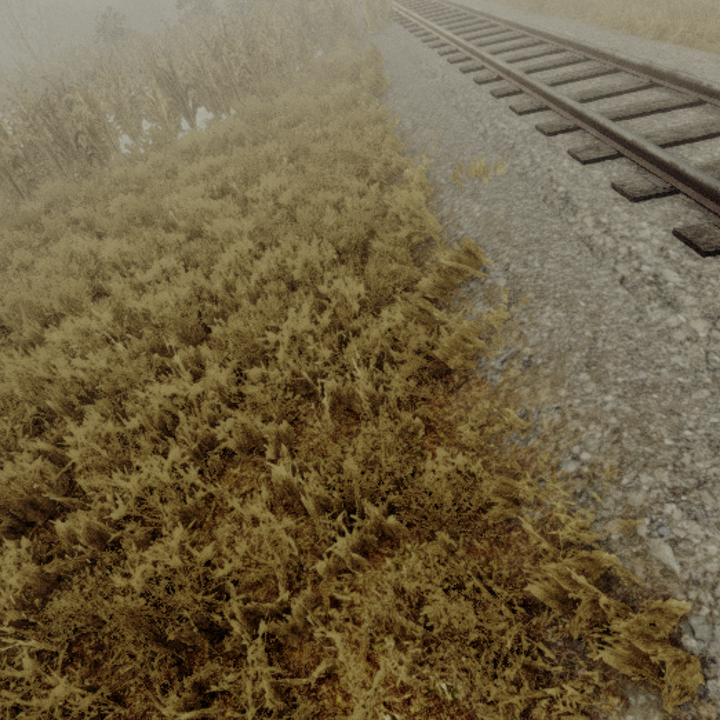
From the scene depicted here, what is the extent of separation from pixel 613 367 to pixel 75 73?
79.1ft

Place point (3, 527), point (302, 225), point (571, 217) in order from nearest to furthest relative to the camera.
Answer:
point (3, 527) → point (571, 217) → point (302, 225)

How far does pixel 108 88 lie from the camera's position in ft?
36.7

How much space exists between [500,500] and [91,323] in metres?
4.18

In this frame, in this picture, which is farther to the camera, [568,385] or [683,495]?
[568,385]

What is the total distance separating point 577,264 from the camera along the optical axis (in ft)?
13.1

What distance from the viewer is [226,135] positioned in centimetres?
935

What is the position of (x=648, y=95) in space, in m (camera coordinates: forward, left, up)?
(6.27, -4.05, 3.71)

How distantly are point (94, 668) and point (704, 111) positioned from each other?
8278mm

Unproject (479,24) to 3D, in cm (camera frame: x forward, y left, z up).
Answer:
(1248, -336, 948)

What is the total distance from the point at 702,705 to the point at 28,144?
12.5 metres

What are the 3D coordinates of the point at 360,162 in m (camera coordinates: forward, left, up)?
(7.25, -0.01, 3.26)

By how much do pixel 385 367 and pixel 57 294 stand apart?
4.14 meters

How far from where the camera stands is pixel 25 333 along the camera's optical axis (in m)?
5.15

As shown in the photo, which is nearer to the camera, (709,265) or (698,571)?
(698,571)

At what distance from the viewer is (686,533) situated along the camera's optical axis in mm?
2277

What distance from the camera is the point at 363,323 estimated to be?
169 inches

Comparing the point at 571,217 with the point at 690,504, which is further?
the point at 571,217

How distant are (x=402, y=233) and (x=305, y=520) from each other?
3.30m

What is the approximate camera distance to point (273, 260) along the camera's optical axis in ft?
16.8

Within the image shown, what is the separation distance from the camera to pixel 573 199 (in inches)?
183

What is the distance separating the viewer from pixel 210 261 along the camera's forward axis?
18.5ft

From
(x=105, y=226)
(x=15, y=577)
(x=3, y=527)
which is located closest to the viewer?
(x=15, y=577)
